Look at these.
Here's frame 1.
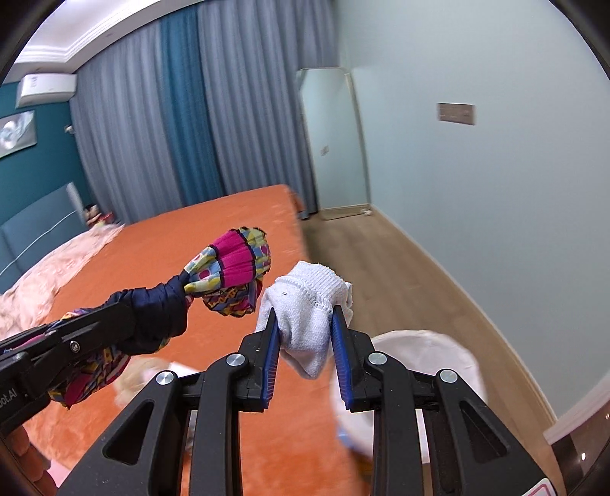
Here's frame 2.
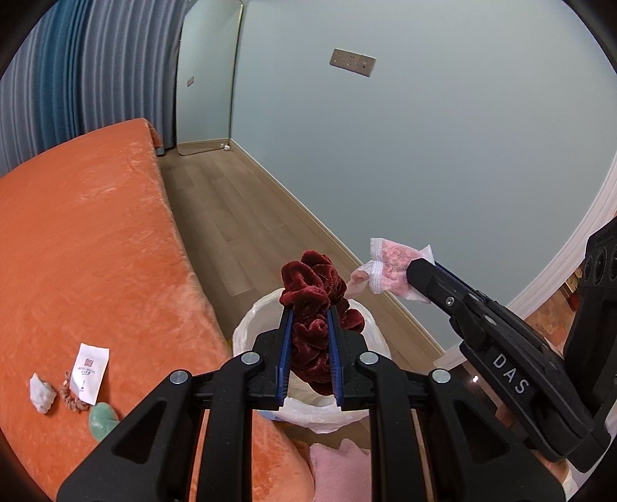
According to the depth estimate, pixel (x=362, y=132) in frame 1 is 186.5 cm from the camera.
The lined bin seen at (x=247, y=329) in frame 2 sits 33.3 cm from the camera.
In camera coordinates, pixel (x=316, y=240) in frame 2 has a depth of 127.9 cm.
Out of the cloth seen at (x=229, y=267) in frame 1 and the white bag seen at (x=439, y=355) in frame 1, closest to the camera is the cloth.
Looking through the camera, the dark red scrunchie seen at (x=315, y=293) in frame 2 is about 11.3 cm away.
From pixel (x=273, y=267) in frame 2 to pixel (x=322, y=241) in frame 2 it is 33.8 cm.
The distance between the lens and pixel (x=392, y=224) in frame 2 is 94.6 cm.
